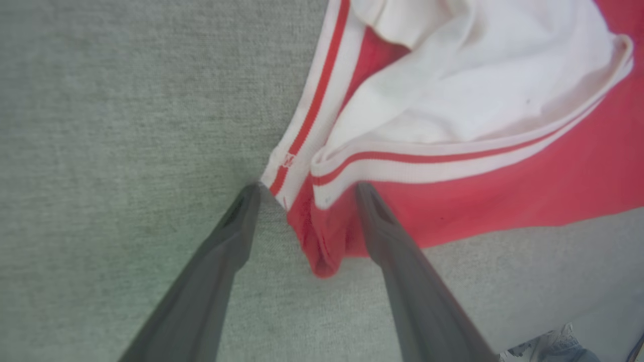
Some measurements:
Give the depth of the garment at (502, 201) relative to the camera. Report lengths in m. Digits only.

0.130

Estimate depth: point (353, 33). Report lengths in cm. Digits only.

9.3

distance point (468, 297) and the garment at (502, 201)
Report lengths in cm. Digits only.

6.2

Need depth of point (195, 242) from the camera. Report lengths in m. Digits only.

0.096

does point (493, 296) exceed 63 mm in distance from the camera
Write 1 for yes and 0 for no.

1

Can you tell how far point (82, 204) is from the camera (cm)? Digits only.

8.4

